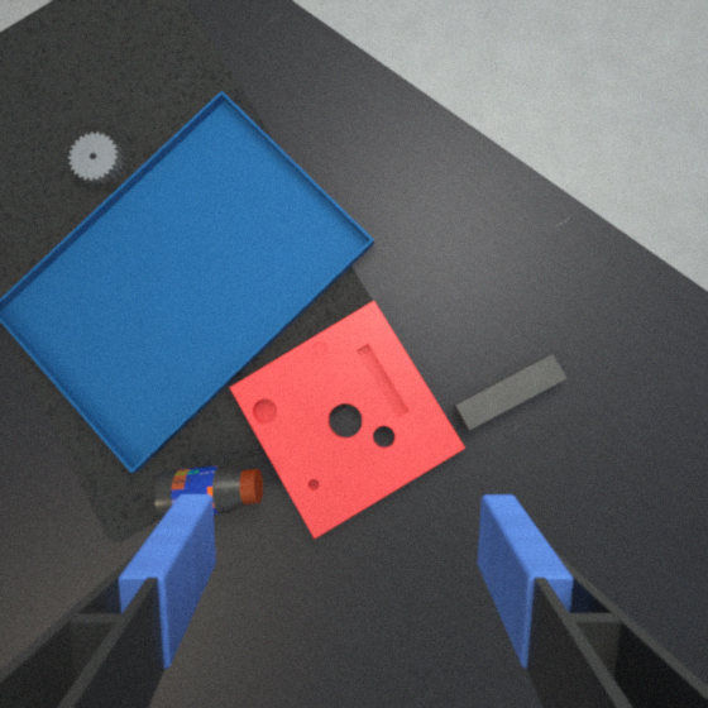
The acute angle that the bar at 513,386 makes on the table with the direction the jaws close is 28°.
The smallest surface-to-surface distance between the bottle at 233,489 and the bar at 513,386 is 0.190 metres.
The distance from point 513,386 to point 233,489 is 0.267 metres.
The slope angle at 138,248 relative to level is 0°.
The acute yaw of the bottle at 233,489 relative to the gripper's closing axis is 6°.
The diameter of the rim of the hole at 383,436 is 0.021 metres.
